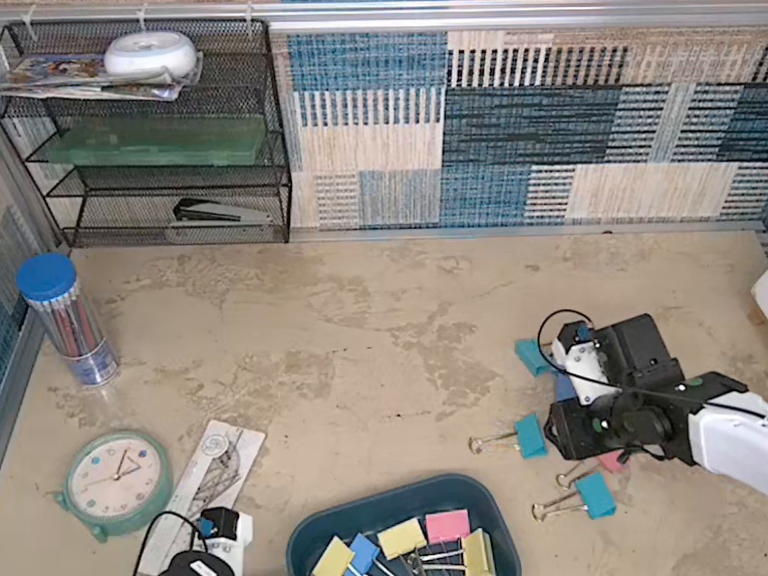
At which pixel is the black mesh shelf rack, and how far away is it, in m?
(169, 132), 1.086 m
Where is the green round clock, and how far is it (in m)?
(118, 482), 0.936 m
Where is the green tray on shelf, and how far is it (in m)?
(160, 142), 0.985 m
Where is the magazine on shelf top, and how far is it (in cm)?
(159, 71), 80.7 cm
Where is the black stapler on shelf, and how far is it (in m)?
(188, 208), 1.117 m
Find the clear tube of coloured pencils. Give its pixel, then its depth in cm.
(47, 282), 92.9 cm
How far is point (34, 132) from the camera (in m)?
1.099
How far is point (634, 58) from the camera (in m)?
1.045
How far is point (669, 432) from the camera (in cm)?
66.9
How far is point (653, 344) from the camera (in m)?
0.736
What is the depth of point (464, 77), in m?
1.062
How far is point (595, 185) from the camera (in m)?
1.211
